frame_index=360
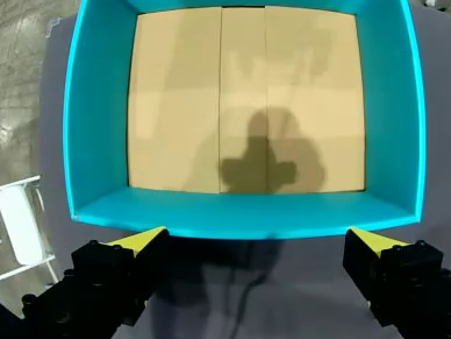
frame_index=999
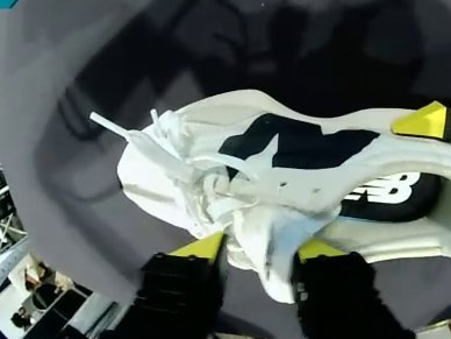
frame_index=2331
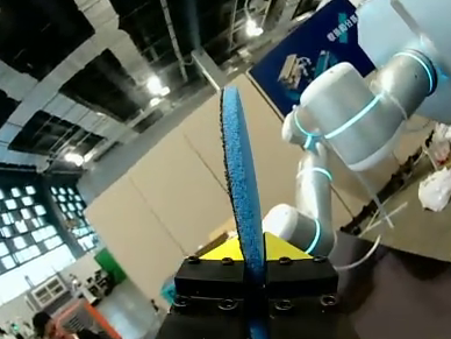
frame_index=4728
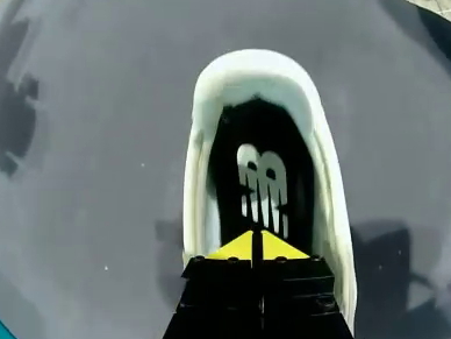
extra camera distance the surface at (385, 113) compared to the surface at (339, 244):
0.08 m
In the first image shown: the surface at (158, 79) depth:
0.34 m
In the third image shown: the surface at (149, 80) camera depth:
6.52 m
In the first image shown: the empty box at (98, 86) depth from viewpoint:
0.27 m
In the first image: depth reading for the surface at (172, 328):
0.40 m
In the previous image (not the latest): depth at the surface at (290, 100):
1.89 m
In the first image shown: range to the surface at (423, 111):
0.18 m
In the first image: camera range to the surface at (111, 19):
0.27 m
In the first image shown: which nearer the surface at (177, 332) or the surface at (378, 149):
the surface at (378, 149)
